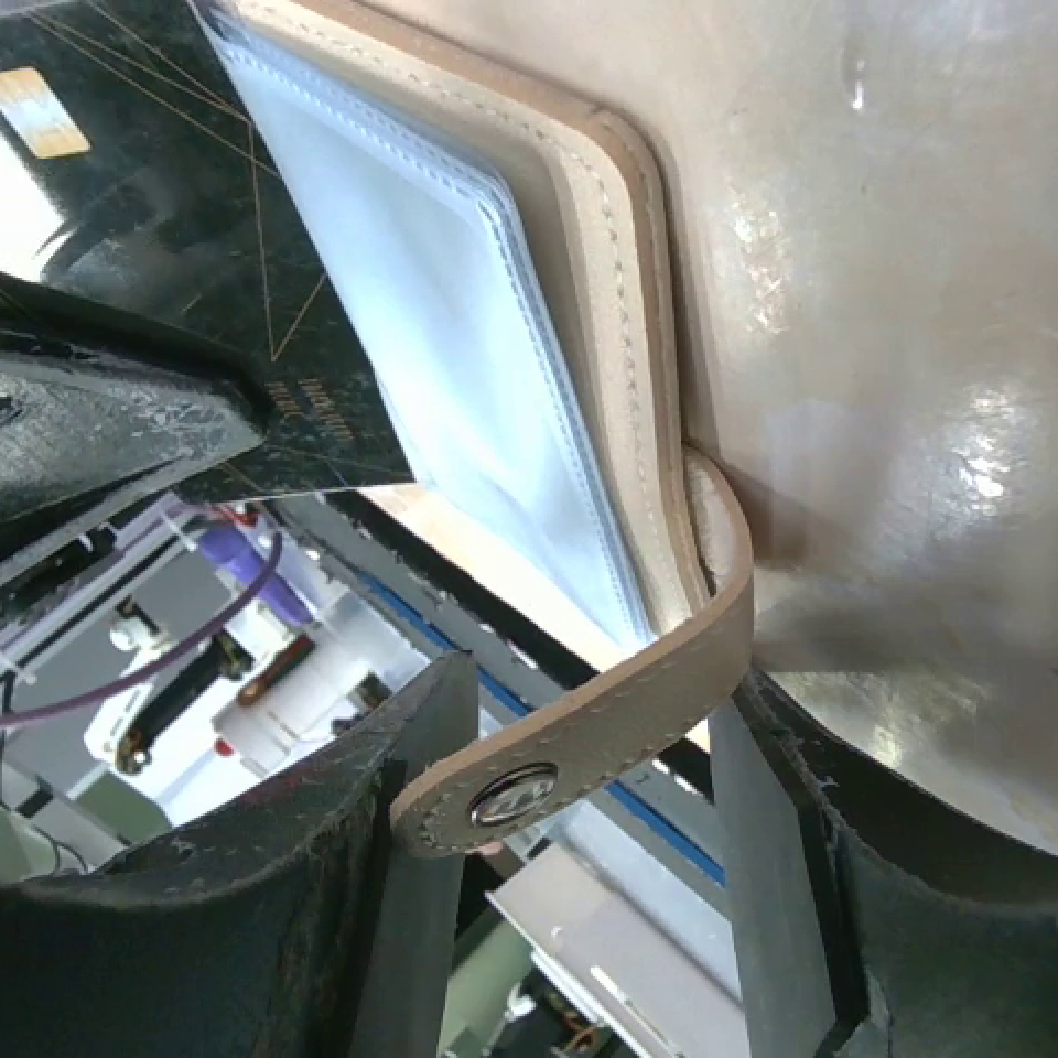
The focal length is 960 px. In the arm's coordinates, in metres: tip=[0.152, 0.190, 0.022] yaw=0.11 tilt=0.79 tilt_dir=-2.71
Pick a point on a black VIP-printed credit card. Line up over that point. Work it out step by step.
Black VIP-printed credit card: at (51, 120)
Where the gripper would land: (626, 635)
Gap right in the picture ≈ -0.107 m
Gap up in the picture ≈ 0.044 m
Picture right, in the arm's axes = (cos(yaw), sin(yaw)) = (cos(0.11), sin(0.11)) = (0.994, 0.110)
Picture up, in the arm's axes = (-sin(yaw), cos(yaw)) = (-0.110, 0.994)
Move = gap right * picture right + gap up * picture up = -0.107 * (0.994, 0.110) + 0.044 * (-0.110, 0.994) = (-0.111, 0.032) m
Goal = tip + move = (0.152, 0.190) + (-0.111, 0.032) = (0.041, 0.222) m
Distance to move = sqrt((-0.111)^2 + 0.032^2) = 0.116 m
Lined up to begin with (within 0.02 m)? 0.116 >= 0.02, so no
